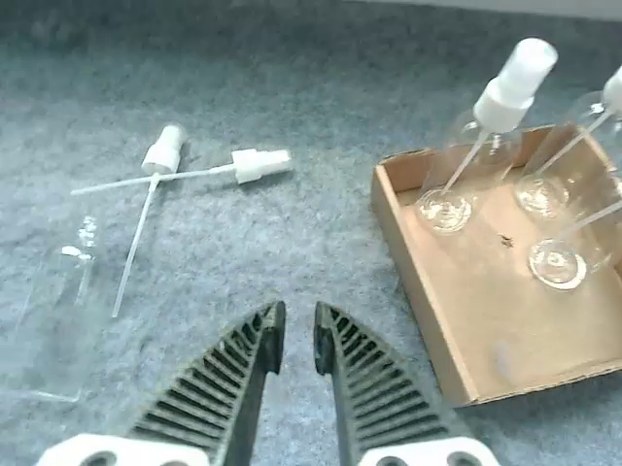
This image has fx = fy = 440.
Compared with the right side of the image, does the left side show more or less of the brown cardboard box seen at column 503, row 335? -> less
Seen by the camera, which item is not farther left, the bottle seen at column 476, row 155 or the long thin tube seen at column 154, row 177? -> the bottle
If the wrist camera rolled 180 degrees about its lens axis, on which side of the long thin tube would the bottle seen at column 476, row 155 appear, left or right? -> left
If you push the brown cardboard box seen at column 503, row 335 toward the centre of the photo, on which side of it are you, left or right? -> right
